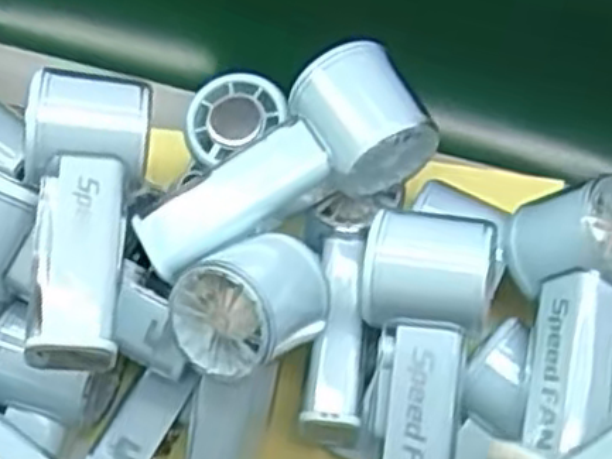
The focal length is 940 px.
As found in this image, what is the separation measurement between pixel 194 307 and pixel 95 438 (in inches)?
4.59

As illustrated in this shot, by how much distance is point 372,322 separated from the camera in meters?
0.454

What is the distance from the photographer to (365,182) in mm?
469

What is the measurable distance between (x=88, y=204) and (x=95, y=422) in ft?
0.399

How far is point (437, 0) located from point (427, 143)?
0.386 metres

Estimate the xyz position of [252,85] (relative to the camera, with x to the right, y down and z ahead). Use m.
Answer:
(-0.029, -0.078, 0.509)

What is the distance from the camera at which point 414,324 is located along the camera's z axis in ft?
1.450

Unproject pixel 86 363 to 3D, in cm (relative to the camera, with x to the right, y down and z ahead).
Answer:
(-9.7, 5.9, 41.7)

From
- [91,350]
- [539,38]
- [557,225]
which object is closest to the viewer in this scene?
[91,350]

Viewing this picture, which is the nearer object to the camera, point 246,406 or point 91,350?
point 91,350

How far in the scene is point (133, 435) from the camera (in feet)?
1.590

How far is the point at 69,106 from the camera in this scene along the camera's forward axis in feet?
1.533

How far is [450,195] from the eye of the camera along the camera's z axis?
503mm

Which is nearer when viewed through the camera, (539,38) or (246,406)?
(246,406)

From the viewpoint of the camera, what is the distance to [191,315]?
16.87 inches

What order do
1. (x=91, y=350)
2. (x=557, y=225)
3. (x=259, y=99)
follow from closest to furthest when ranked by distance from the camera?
(x=91, y=350), (x=557, y=225), (x=259, y=99)

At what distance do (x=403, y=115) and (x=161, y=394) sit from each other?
0.189 metres

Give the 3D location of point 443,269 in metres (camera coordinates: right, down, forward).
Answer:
(0.064, 0.019, 0.437)

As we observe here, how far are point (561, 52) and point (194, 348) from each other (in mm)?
497

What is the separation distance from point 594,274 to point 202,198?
0.634ft

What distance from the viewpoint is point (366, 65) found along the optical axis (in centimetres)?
46.2

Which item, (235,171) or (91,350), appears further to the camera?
(235,171)

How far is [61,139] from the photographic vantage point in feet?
1.508
